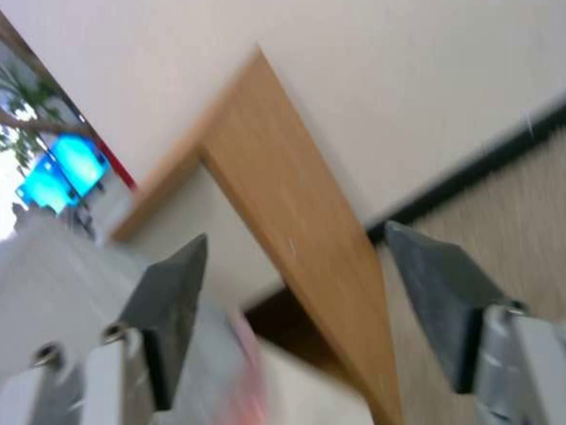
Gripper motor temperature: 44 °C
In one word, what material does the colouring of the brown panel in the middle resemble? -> Wood
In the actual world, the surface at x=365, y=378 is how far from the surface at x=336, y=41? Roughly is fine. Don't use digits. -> Eighteen inches
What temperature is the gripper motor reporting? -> 44 °C
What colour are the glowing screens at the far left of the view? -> Bright blue
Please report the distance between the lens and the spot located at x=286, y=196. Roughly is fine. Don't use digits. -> Seventeen inches
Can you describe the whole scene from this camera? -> The view is tilted and blurry, with two dark gripper fingers reaching in from the bottom corners. Between and behind them are a brown, wood-coloured panel and large pale surfaces, with a whitish, blurry shape at the lower left. Glowing screens and some green leaves are visible in the background on the left.
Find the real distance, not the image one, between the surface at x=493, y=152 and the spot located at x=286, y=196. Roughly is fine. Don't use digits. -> Nineteen inches
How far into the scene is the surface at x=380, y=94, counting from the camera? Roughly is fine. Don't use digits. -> Twenty-five inches
